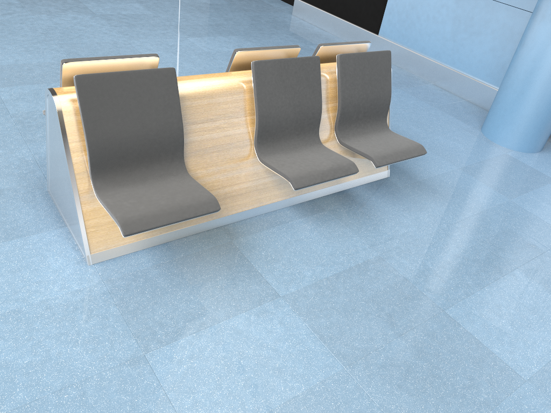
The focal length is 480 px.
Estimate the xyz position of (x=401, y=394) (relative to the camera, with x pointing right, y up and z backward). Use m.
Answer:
(0.55, -0.82, -2.09)

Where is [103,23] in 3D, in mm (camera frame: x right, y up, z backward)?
(-2031, 2152, -5621)

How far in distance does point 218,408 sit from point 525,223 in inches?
103

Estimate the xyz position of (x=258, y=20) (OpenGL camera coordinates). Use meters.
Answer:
(-0.24, 2.68, -6.85)

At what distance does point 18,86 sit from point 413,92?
3951mm

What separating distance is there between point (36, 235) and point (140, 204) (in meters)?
0.73

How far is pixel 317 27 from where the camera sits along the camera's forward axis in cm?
702

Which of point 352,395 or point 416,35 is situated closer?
point 352,395

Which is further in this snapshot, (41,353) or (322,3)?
(322,3)

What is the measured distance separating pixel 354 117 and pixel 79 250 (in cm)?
192

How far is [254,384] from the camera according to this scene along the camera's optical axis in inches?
79.4

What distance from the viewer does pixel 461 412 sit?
2.06m

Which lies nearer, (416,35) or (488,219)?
(488,219)

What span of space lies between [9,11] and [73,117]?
427cm

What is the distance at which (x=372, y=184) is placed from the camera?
354cm

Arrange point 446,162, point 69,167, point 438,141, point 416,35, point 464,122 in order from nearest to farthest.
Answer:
point 69,167 → point 446,162 → point 438,141 → point 464,122 → point 416,35

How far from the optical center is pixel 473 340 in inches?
95.1

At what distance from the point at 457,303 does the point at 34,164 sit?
8.89 feet

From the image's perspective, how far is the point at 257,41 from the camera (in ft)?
19.7

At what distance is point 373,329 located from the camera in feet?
7.78

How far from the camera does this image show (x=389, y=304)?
253 centimetres

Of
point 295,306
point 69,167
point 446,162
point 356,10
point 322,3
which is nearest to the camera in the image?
point 69,167

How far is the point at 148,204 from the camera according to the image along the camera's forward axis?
7.38 ft
